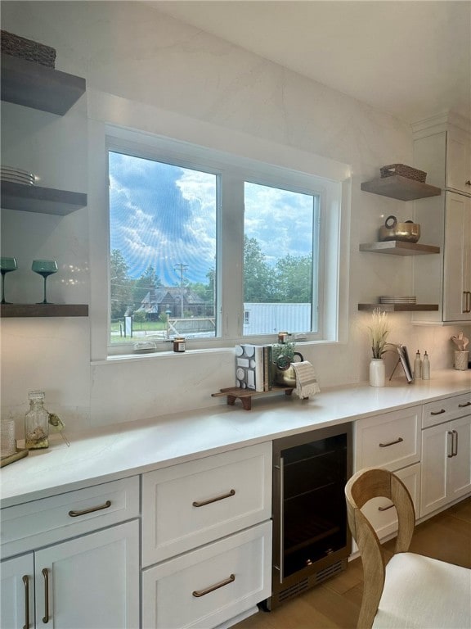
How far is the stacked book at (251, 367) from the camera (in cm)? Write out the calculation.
Edges: (253, 344), (253, 390)
Actual size ≈ 25.2 cm
Size in the image = 390 − 344 = 46 px
Focal length ≈ 410 px
Depth = focal length × actual size ÷ size in the image = 410 × 25.2 ÷ 46 = 224.6 cm
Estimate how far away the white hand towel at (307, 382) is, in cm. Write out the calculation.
Edges: (303, 361), (308, 399)
Actual size ≈ 21.9 cm
Size in the image = √((308 − 303)² + (399 − 361)²) = 38 px
Depth = focal length × actual size ÷ size in the image = 410 × 21.9 ÷ 38 = 236.3 cm
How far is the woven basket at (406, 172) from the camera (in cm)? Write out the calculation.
Edges: (379, 169), (426, 175)
Actual size ≈ 33.2 cm
Size in the image = √((426 − 379)² + (175 − 169)²) = 47 px
Depth = focal length × actual size ÷ size in the image = 410 × 33.2 ÷ 47 = 289.6 cm
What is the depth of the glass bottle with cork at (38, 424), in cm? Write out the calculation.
Edges: (36, 390), (36, 449)
Actual size ≈ 22.5 cm
Size in the image = 449 − 390 = 59 px
Depth = focal length × actual size ÷ size in the image = 410 × 22.5 ÷ 59 = 156.4 cm
